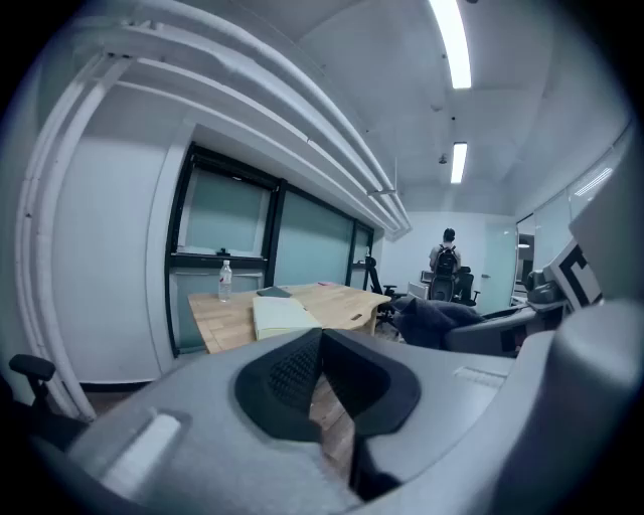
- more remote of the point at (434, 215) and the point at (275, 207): The point at (434, 215)
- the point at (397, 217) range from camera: 3.09 m
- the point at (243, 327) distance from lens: 0.54 m
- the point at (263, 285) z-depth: 1.53 m
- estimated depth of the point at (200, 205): 1.02 m
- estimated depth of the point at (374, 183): 1.85 m
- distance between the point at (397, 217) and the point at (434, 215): 1.57 m
